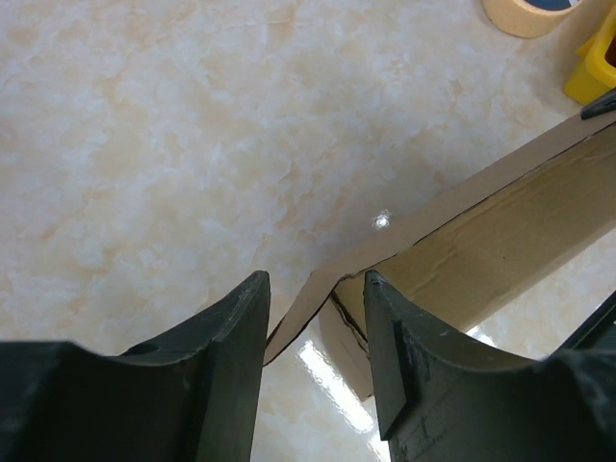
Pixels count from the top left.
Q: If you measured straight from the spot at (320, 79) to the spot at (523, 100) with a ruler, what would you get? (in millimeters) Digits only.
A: 234
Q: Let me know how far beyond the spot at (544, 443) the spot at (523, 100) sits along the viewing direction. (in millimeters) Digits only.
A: 391
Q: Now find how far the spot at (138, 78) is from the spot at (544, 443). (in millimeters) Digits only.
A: 440
